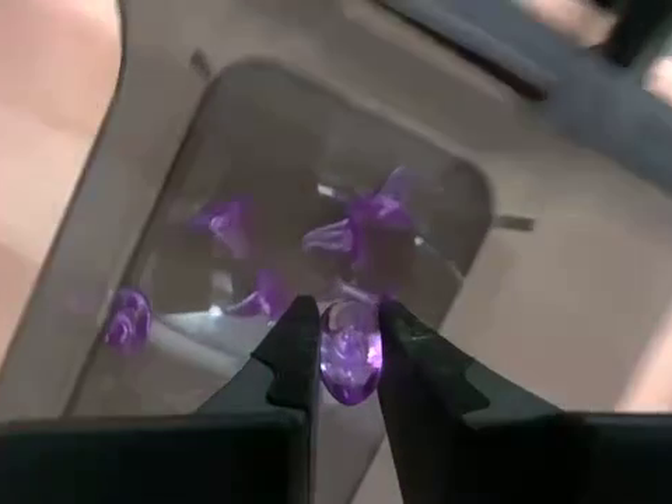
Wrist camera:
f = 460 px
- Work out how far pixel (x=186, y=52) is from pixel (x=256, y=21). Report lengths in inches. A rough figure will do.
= 1
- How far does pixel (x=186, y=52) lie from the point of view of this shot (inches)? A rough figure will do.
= 6
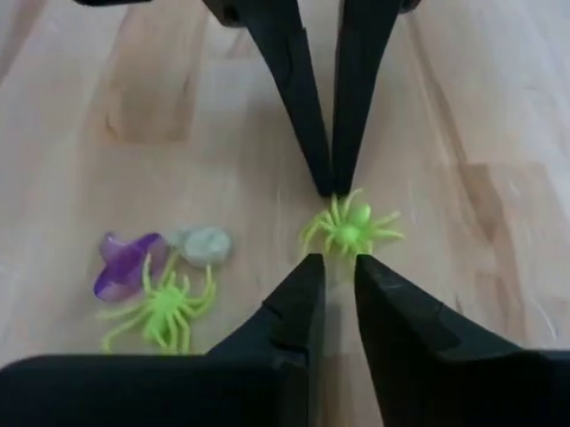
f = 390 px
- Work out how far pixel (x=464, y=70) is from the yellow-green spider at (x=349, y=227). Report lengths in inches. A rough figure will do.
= 4
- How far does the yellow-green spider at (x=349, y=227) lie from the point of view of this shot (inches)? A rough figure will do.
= 5
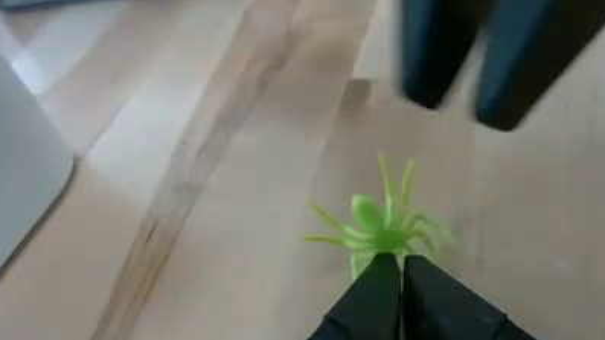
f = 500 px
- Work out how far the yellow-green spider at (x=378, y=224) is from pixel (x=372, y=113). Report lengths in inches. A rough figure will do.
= 2
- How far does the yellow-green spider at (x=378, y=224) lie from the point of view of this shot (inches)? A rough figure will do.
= 5
